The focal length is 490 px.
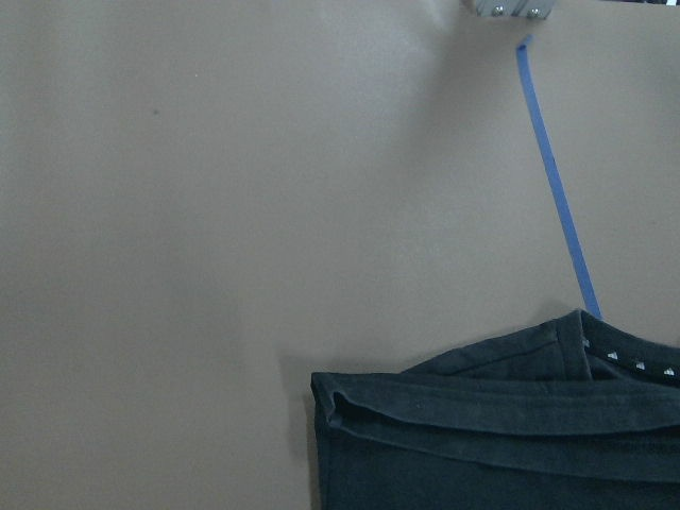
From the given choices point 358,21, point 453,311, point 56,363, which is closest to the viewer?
point 56,363

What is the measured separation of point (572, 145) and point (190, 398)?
0.325 meters

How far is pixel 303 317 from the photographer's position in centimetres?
29.6

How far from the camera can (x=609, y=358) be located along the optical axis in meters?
0.319

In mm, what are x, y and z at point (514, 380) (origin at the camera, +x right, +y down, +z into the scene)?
(106, 75, 302)

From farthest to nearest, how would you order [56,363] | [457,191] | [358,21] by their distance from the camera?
[358,21] → [457,191] → [56,363]

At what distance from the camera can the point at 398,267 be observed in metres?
0.319

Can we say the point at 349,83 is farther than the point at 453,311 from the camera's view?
Yes

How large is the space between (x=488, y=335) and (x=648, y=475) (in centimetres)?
12.1

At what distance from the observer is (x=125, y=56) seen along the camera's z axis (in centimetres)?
33.0

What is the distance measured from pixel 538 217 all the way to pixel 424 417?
16.9 cm

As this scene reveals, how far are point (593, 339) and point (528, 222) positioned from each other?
0.290ft

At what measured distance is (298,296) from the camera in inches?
11.80

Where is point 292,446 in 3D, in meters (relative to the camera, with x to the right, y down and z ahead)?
(-0.026, 0.104, 0.272)

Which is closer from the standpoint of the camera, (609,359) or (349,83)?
(609,359)

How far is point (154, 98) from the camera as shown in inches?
12.77

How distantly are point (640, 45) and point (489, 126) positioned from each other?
7.27 inches

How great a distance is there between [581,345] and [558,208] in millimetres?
102

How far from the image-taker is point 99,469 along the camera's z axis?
0.823ft

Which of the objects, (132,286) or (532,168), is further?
(532,168)

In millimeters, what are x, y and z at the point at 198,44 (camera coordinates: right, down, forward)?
(-99, -149, 344)

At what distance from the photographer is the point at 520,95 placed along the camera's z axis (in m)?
0.384

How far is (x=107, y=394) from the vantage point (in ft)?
0.862
